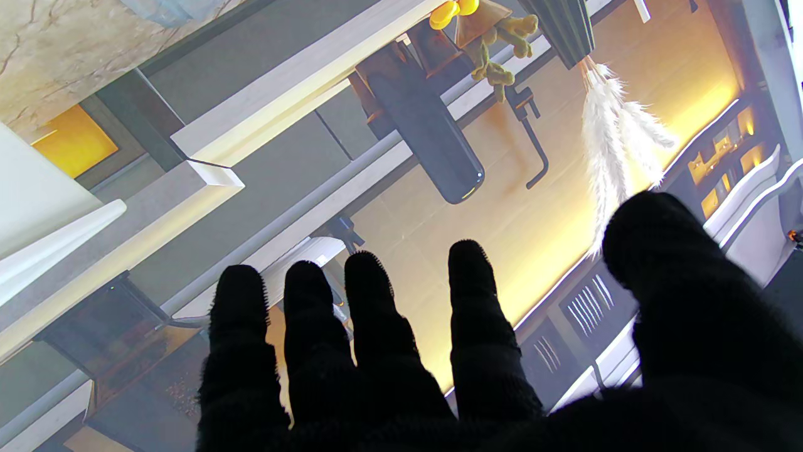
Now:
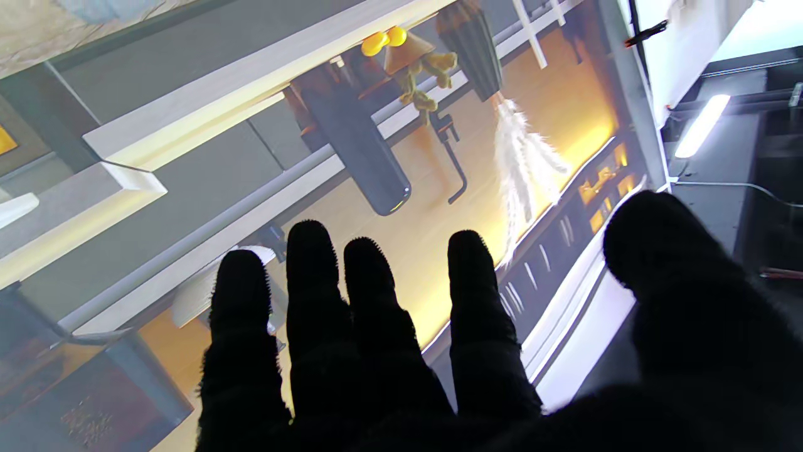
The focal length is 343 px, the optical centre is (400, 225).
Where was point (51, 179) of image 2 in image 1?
[146, 179]
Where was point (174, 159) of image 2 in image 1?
[249, 155]
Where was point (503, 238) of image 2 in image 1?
[590, 226]
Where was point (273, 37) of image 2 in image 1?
[337, 20]
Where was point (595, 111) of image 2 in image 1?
[713, 69]
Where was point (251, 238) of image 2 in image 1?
[321, 229]
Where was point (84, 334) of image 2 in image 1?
[182, 318]
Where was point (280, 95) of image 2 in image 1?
[345, 82]
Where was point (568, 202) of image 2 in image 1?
[674, 181]
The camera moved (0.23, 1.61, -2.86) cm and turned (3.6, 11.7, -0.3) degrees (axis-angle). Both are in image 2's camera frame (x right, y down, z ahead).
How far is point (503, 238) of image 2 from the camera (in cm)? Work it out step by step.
In image 1: (590, 226)
Lens distortion: small
Corrected for the turn = (590, 226) rotated by (-3.6, -11.7, 0.3) degrees = (507, 247)
Disparity in y = 247 - 238 = 9 px, too small to triangulate
Depth by eye ~ 73.8 cm
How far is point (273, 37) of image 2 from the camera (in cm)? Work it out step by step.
In image 1: (337, 20)
Lens distortion: small
Corrected for the turn = (337, 20) rotated by (-3.6, -11.7, 0.3) degrees = (265, 37)
Disparity in x = 265 - 273 = -8 px, too small to triangulate
Depth by eye ~ 49.0 cm
